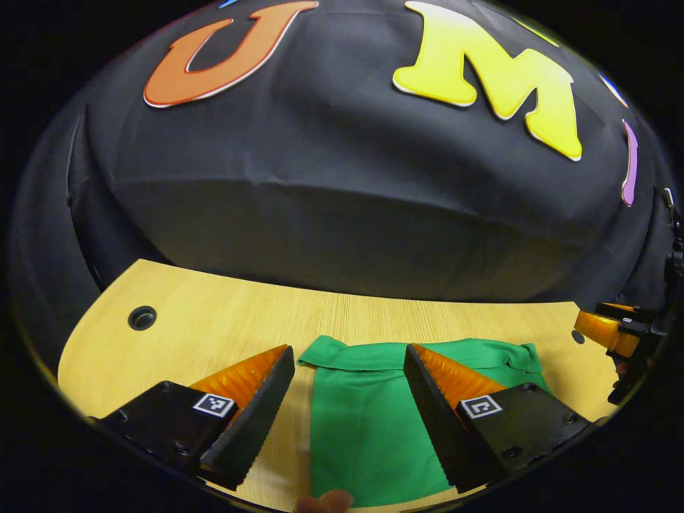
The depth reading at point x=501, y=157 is 22.6 cm.
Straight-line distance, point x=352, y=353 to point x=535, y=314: 40.4 cm.
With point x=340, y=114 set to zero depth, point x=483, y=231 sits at 5.7 cm.
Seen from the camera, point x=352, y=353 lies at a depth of 24.6 cm.
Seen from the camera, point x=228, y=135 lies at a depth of 23.6 cm.
